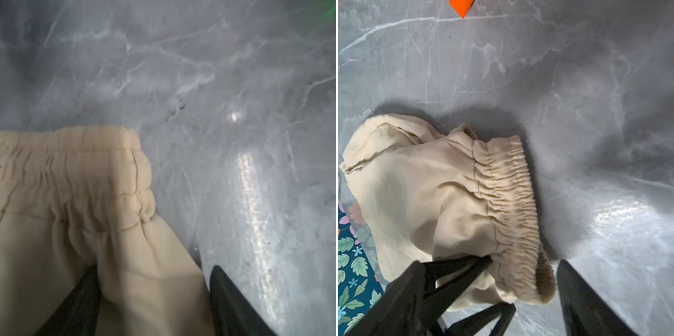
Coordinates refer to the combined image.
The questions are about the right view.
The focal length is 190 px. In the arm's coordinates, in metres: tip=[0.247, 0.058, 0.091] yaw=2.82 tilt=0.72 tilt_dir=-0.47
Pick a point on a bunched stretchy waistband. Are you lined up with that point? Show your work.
Bunched stretchy waistband: at (510, 203)
Going straight down, the gripper lands at: (551, 200)
Error right in the picture: about -0.024 m
Error up in the picture: about -0.003 m
Picture right, in the arm's axes = (cos(yaw), sin(yaw)) = (cos(2.82), sin(2.82)) = (-0.949, 0.316)
Picture up, in the arm's axes = (-sin(yaw), cos(yaw)) = (-0.316, -0.949)
Move = error right * picture right + error up * picture up = -0.024 * (-0.949, 0.316) + (-0.003) * (-0.316, -0.949) = (0.024, -0.005) m
New position = tip + move = (0.247, 0.058) + (0.024, -0.005) = (0.271, 0.053) m
Length of the move = sqrt(0.024^2 + (-0.005)^2) = 0.025 m
Lined up (within 0.02 m)? 0.025 >= 0.02, so no
